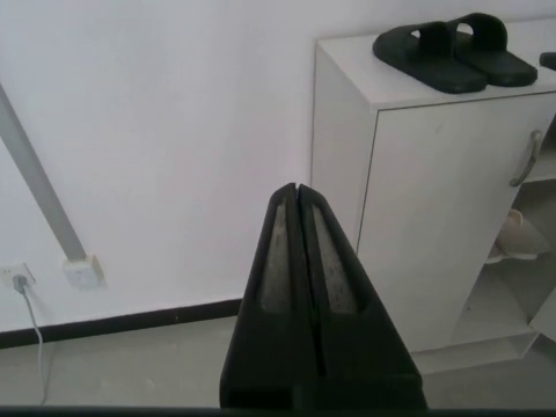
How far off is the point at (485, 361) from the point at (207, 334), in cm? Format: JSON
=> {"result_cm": 68.3}
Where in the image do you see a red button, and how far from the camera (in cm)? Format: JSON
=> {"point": null, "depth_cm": null}
